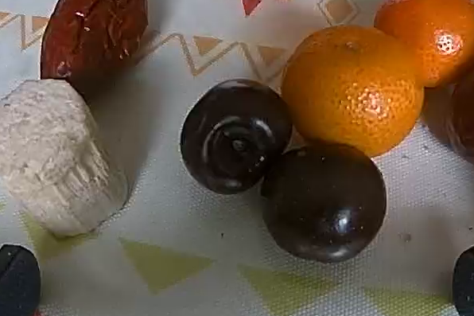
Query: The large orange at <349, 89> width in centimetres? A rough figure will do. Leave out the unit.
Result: 3
